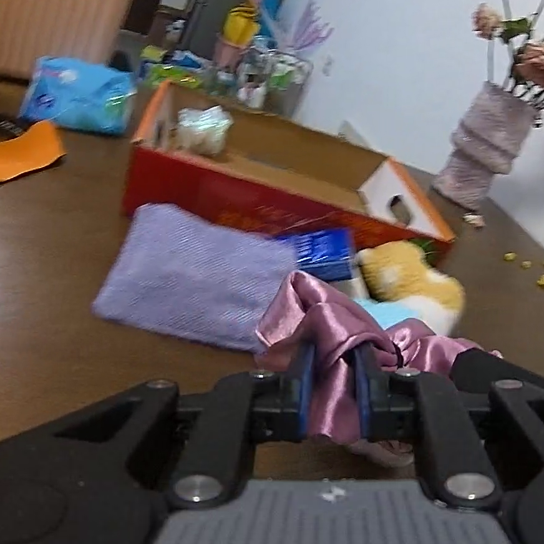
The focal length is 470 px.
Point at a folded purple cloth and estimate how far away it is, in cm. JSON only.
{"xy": [194, 276], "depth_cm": 30.2}
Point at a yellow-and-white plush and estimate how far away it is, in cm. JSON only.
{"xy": [413, 281], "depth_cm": 41.4}
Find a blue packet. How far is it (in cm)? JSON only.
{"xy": [78, 95], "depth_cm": 45.2}
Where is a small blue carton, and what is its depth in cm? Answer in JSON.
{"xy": [322, 252], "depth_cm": 39.0}
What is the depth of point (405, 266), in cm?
42.3
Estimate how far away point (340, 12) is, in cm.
206.3
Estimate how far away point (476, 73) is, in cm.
122.5
